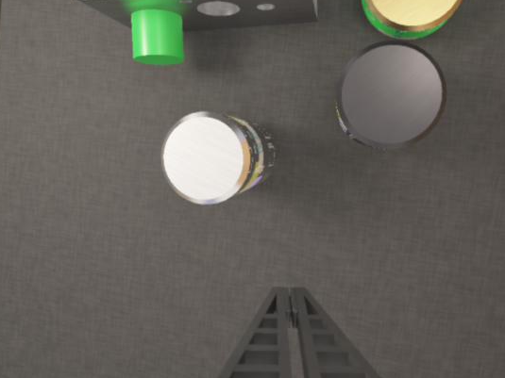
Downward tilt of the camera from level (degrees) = 76
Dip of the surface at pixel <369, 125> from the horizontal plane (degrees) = 0
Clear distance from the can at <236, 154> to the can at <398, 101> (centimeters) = 7
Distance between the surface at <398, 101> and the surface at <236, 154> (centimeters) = 12
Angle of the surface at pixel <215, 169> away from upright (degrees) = 90
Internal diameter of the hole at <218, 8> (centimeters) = 4
